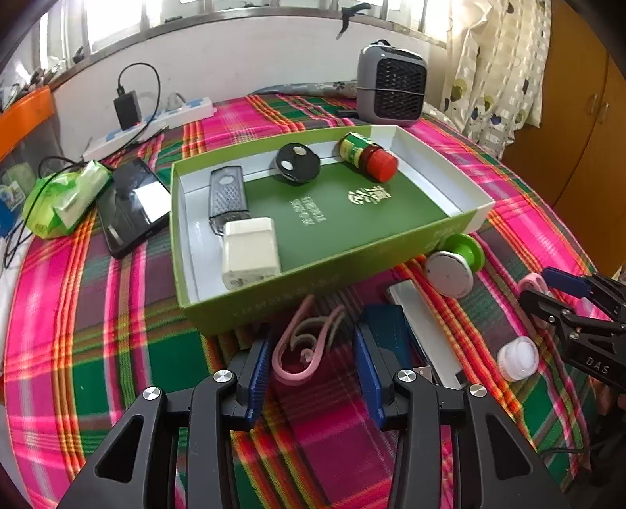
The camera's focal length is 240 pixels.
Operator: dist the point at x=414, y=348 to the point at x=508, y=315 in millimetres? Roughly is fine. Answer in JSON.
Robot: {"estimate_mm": 94}
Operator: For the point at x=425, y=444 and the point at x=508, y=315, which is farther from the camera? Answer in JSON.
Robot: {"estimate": "point at x=508, y=315"}
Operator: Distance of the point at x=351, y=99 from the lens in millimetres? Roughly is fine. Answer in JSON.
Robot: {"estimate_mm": 433}
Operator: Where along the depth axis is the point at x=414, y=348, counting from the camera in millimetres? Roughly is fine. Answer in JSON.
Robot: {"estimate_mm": 117}
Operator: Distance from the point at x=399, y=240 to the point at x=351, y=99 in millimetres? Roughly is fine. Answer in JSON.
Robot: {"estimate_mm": 441}
